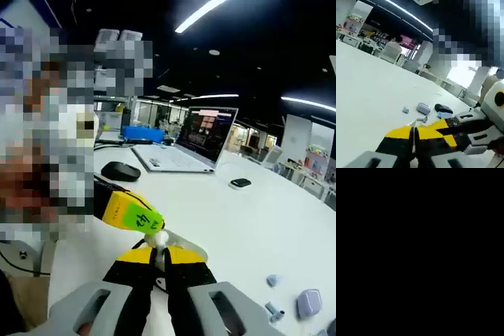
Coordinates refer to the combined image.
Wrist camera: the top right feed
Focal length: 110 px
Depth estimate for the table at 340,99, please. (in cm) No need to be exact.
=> Around 18cm.
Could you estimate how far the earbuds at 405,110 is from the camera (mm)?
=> Approximately 297mm.
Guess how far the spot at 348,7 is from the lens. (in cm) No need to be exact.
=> Close to 305cm.
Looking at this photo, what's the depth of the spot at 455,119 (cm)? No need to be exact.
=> Roughly 16cm from the viewpoint.
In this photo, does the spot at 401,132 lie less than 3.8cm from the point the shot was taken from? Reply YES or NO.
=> NO
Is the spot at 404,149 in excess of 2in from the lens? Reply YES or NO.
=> YES
